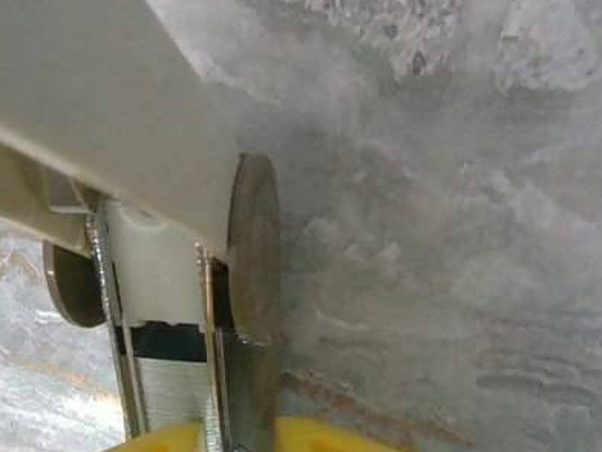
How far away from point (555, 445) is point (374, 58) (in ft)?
0.223

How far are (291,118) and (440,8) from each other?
28 mm

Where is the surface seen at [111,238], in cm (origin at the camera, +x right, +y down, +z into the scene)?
(-2.6, 0.2, 7.8)

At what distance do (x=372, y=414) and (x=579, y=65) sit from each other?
2.52 inches

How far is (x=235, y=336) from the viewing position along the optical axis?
8.5cm

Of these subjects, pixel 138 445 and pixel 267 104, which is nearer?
pixel 138 445

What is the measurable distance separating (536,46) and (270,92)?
0.041 m

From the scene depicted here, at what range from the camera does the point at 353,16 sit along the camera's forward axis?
3.80 inches

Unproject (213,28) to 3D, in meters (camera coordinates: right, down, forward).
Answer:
(-0.015, -0.034, 0.101)

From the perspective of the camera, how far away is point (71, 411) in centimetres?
11.8

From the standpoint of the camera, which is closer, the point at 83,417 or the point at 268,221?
the point at 268,221

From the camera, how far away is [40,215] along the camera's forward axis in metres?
0.072

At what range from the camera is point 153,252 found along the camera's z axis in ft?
0.259

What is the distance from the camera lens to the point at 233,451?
0.094m

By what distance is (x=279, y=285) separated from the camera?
9.9 centimetres

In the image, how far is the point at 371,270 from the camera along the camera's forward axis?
10.2 centimetres

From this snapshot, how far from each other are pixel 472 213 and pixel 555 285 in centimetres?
1.6

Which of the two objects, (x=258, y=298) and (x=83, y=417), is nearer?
(x=258, y=298)

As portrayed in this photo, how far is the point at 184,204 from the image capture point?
6.5 cm

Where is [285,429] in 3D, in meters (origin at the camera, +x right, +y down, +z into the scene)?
(-0.002, 0.029, 0.086)
